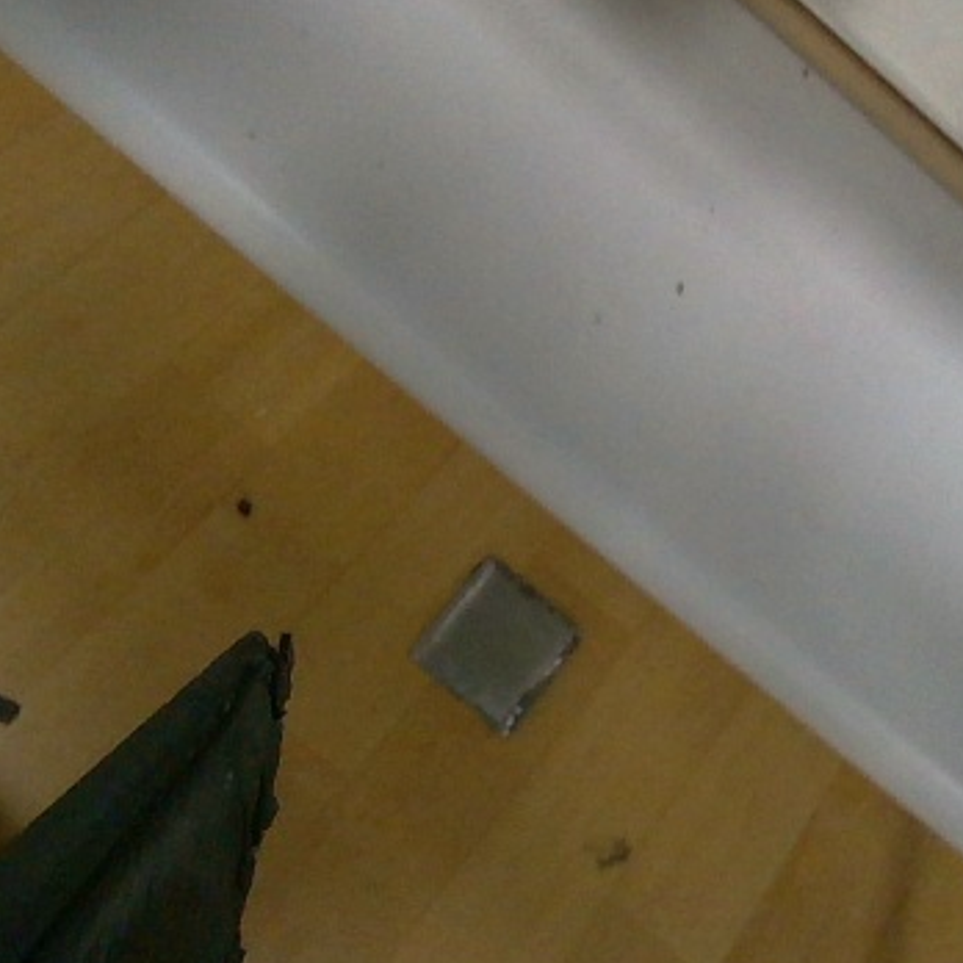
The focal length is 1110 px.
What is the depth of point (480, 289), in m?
0.284
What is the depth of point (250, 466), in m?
1.041
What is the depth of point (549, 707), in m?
1.049
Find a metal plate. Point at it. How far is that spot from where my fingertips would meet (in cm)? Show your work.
Where the fingertips would meet: pixel (685, 637), depth ≈ 10.0 cm
Metal plate: pixel (493, 646), depth ≈ 105.4 cm
Forward = object depth - fingertip depth = 105.4 - 10.0 = 95.4 cm
Right of the fingertips ≈ -10.8 cm
Down from the fingertips ≈ 22.3 cm
Total distance = sqrt(forward^2 + right^2 + down^2) = sqrt(95.4^2 + (-10.8)^2 + 22.3^2) = 98.6 cm
